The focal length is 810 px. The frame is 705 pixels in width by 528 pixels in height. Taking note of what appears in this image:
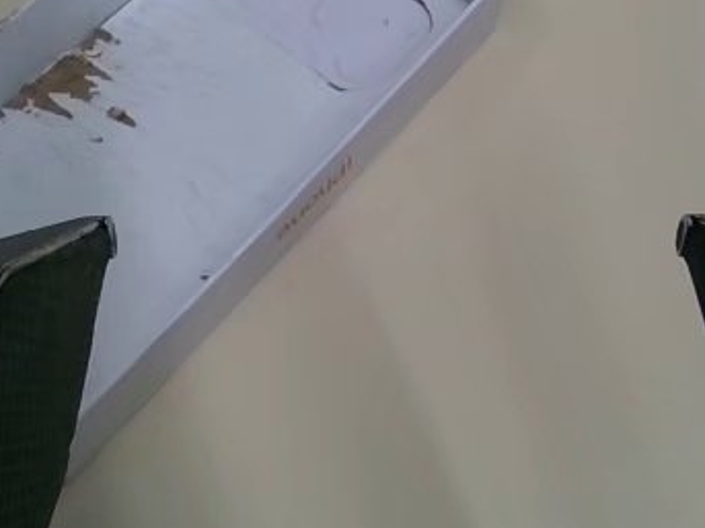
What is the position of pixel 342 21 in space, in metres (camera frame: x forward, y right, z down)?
(0.248, -0.003, -0.076)

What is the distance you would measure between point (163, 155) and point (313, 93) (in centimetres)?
4.7

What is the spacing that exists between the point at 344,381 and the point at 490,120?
0.294 feet

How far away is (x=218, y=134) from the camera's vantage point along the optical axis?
0.740ft

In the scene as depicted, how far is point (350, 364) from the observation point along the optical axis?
20.4 cm

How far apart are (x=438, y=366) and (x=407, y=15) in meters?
0.116

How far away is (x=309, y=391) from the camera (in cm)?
20.1

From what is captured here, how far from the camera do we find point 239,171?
0.725ft

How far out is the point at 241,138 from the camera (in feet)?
0.741

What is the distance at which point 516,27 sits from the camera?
0.251 metres

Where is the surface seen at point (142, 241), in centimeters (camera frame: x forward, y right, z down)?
(21.0, -5.4, -0.6)

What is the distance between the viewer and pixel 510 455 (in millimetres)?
190

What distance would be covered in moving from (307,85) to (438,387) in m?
0.097

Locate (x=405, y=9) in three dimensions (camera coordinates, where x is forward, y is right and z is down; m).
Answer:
(0.253, 0.017, -0.082)

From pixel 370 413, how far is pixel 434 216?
0.058 meters

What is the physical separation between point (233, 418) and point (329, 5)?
0.131 m

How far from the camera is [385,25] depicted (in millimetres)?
249

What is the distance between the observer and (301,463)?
193 millimetres
